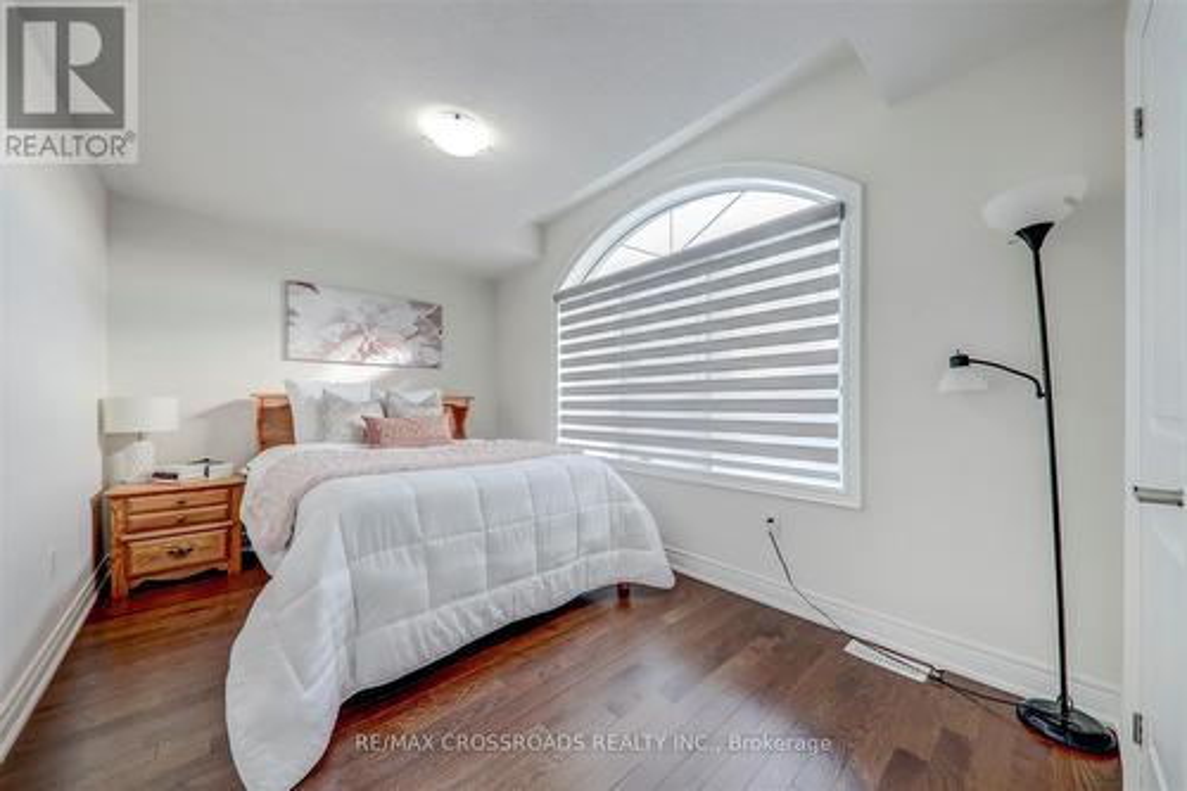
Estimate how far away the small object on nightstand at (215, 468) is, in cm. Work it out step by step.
Opposite edges: (189, 464), (234, 465)
Physical span ≈ 27.9 cm
Span in the image = √((234 − 189)² + (465 − 464)²) = 45 px
Focal length ≈ 440 px
Distance = focal length × physical span ÷ span in the image = 440 × 27.9 ÷ 45 = 272.8 cm
